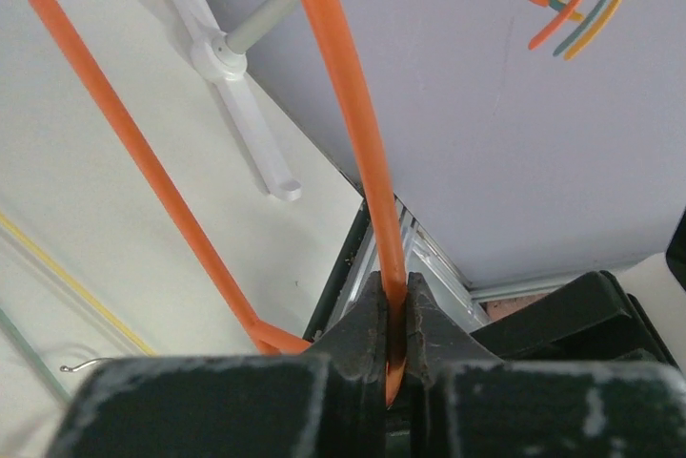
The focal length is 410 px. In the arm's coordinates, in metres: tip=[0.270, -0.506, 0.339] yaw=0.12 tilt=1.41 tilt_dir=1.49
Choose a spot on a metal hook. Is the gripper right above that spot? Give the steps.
Metal hook: pixel (66, 369)
Where the gripper would land: (95, 358)
Offset right in the image ≈ -0.018 m
Offset up in the image ≈ -0.011 m
Image right, in the arm's axes = (cos(yaw), sin(yaw)) = (cos(0.12), sin(0.12)) = (0.993, 0.120)
Image up, in the arm's axes = (-sin(yaw), cos(yaw)) = (-0.120, 0.993)
Move = offset right × image right + offset up × image up = -0.018 × (0.993, 0.120) + (-0.011) × (-0.120, 0.993) = (-0.017, -0.013) m
New position = tip + move = (0.270, -0.506) + (-0.017, -0.013) = (0.253, -0.519) m
Distance to move = √((-0.017)² + (-0.013)²) = 0.021 m
Lined up (within 0.02 m)? 0.021 ≥ 0.02, so no
